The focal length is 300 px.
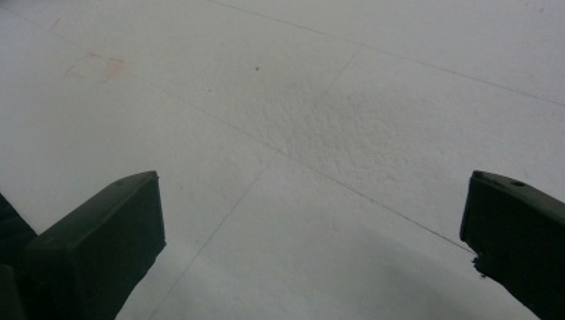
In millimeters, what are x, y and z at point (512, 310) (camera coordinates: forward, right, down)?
(115, 89, 58)

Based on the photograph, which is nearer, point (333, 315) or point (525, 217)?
point (525, 217)

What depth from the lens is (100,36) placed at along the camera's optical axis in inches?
9.99

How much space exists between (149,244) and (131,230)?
0.035ft

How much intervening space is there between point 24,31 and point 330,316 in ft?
1.151

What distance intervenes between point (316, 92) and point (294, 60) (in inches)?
1.31

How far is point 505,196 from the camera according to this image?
7.5cm

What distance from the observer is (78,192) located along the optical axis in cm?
17.7

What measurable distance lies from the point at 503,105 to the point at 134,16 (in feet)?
0.928

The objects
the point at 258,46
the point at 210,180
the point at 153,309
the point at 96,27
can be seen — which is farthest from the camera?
the point at 96,27

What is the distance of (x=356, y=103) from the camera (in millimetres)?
175

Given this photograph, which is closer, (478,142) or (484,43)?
(478,142)

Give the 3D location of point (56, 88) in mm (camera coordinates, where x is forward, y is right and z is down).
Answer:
(229, -171, -54)

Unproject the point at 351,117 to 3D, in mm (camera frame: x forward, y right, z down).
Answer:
(171, 39, -24)

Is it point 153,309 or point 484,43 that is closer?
point 153,309

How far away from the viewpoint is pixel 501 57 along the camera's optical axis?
0.572 feet

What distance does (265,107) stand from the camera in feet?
0.609

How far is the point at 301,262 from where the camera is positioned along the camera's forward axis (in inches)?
5.40

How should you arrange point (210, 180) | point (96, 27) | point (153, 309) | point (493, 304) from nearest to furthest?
point (493, 304), point (153, 309), point (210, 180), point (96, 27)

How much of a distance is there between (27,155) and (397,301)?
0.236m

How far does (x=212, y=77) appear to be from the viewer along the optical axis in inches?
8.15

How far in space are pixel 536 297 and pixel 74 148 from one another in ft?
0.767

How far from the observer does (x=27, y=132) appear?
0.685 ft
